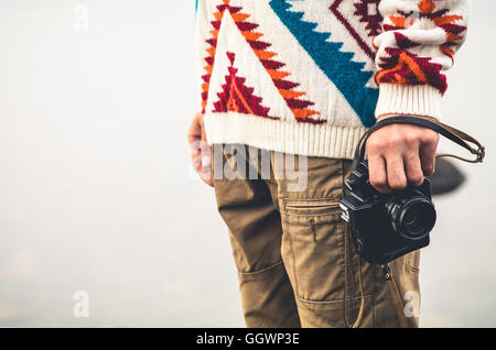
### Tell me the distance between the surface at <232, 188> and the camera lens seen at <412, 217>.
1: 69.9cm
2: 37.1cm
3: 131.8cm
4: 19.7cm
2: 37.1cm

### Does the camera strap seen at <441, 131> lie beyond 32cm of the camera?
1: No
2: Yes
2: Yes

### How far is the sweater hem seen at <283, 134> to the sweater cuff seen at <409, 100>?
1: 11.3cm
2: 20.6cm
2: 20.6cm

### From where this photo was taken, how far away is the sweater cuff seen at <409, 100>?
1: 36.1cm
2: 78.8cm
2: 78.8cm

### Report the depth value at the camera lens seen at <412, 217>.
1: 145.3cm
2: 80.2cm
2: 80.2cm

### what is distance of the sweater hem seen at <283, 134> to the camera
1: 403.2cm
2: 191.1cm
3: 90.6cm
3: 90.6cm

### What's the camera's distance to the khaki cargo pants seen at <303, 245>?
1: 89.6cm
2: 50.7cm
1: 89.6cm

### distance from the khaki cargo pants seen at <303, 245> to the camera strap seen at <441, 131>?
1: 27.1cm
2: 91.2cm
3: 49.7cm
1: 27.1cm

